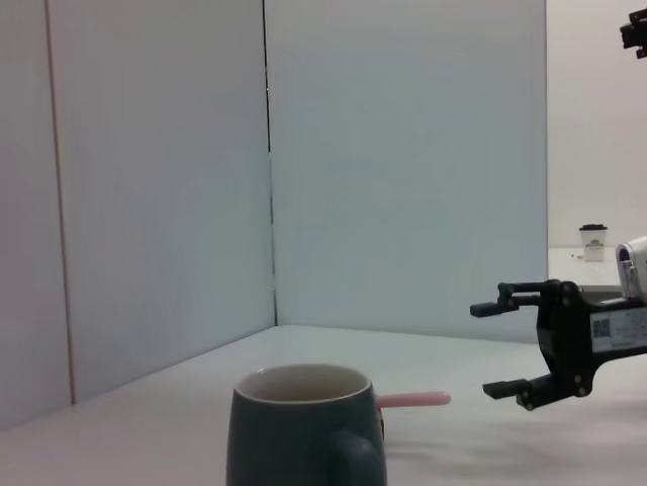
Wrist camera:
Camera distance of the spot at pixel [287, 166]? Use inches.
36.8
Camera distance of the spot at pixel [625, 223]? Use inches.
93.0
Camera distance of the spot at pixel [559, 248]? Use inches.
96.2
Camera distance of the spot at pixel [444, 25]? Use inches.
31.7
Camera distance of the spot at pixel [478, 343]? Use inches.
31.3
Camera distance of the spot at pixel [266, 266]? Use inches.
36.9
